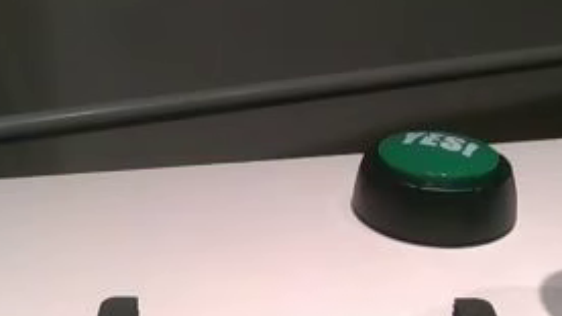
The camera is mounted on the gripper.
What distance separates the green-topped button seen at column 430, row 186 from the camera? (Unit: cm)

Depth: 38.8 cm.

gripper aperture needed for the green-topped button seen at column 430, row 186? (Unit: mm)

Best guess: 80 mm.

